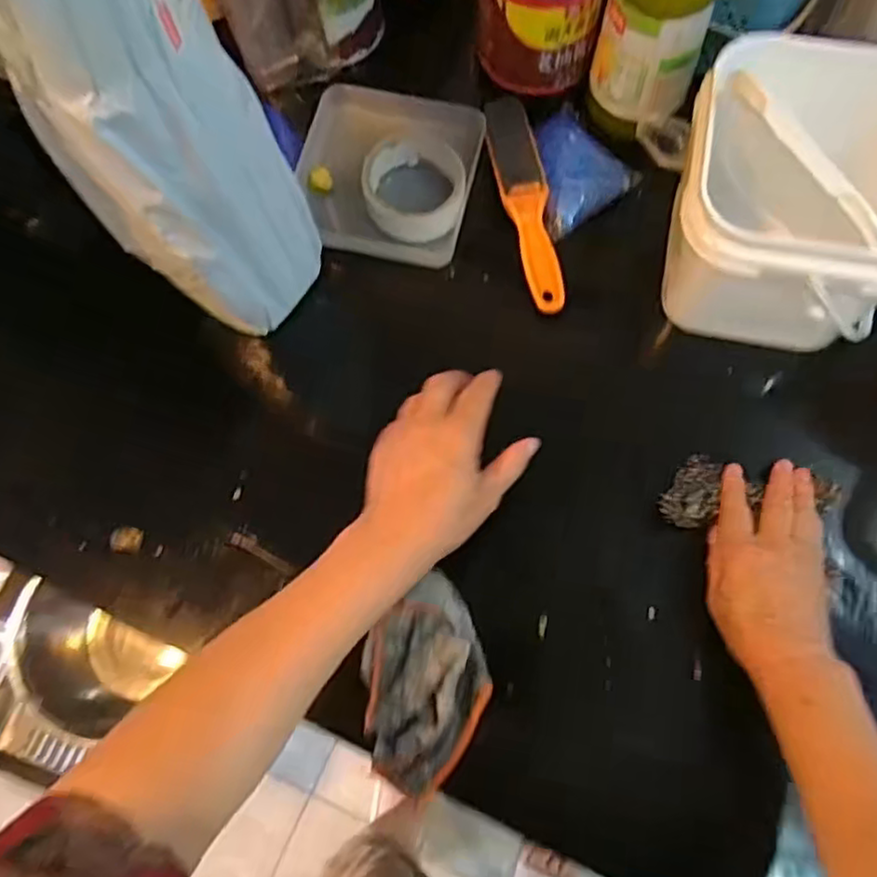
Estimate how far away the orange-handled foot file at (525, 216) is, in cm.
60.3
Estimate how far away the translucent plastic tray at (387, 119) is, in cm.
62.6
